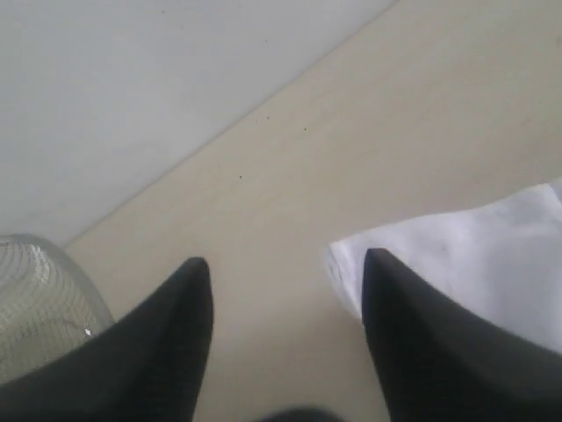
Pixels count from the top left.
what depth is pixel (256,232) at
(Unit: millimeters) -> 297mm
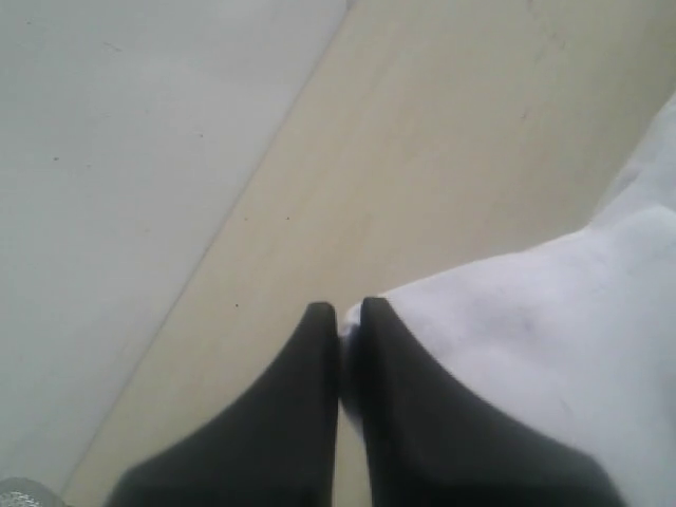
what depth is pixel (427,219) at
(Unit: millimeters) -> 249mm
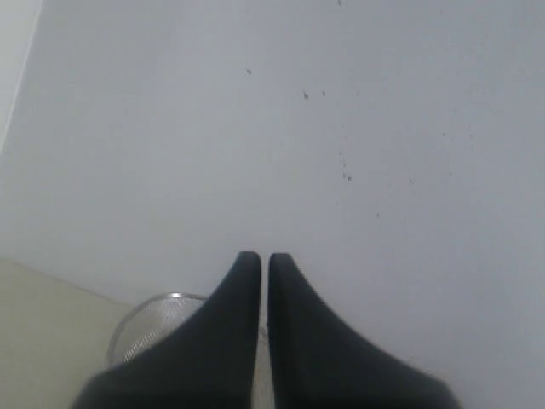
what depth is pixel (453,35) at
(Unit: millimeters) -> 530mm
